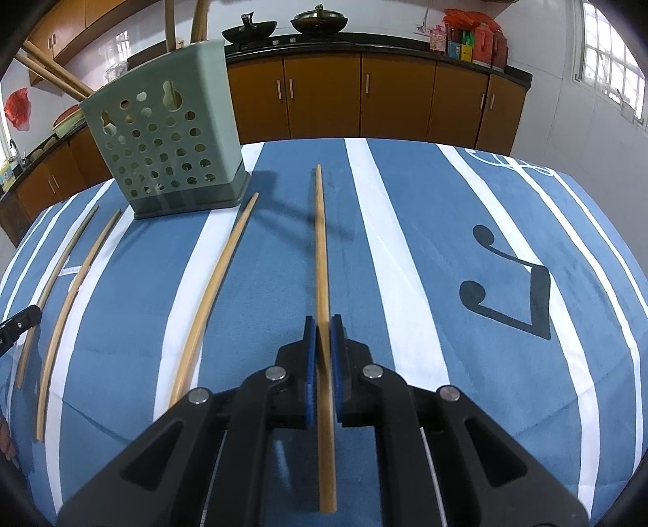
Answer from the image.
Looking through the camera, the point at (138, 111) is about 0.124m away.
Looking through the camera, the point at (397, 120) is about 1.193m away.
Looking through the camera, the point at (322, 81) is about 1.003m away.
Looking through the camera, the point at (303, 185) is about 0.226m away.
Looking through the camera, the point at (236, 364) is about 0.120m away.
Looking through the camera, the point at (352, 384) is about 0.076m away.
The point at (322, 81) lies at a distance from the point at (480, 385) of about 1.335m.
